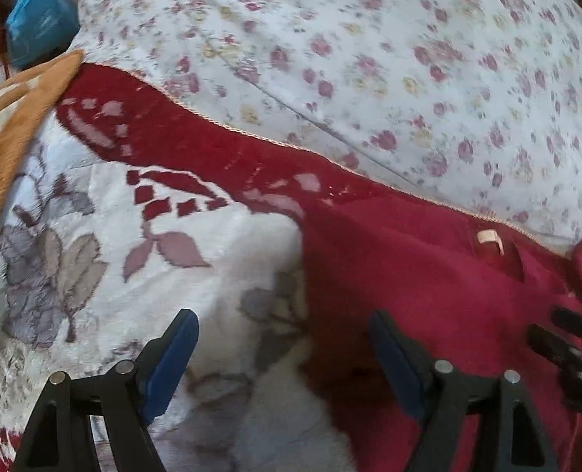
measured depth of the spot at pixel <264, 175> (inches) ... 11
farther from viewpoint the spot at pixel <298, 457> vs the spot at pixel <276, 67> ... spot at pixel <276, 67>
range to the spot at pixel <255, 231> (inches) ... 8
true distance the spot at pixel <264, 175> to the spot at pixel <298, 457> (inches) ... 10
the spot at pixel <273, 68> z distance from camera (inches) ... 11
